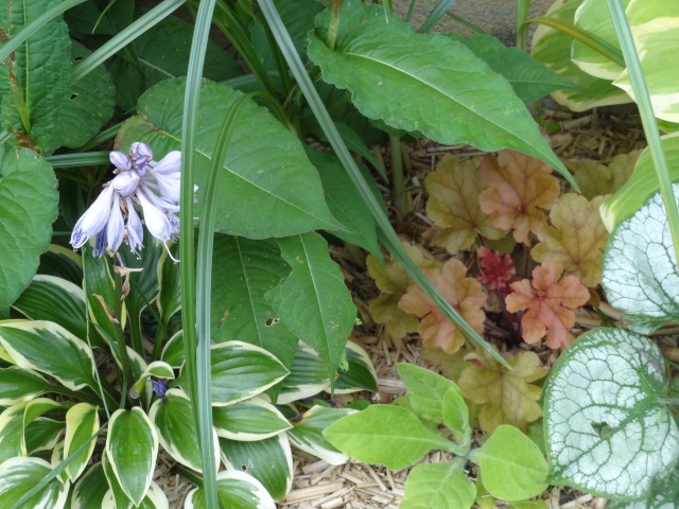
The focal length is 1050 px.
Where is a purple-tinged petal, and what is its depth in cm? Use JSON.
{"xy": [92, 218], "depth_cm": 57.2}
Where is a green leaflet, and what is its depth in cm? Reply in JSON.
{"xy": [242, 165], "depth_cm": 65.6}
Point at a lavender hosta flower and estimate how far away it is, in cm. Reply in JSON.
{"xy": [131, 195], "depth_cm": 58.0}
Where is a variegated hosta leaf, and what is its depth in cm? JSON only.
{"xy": [132, 451], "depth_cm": 68.4}
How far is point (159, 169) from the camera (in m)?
0.59
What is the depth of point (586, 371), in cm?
65.9
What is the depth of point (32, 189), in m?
0.64
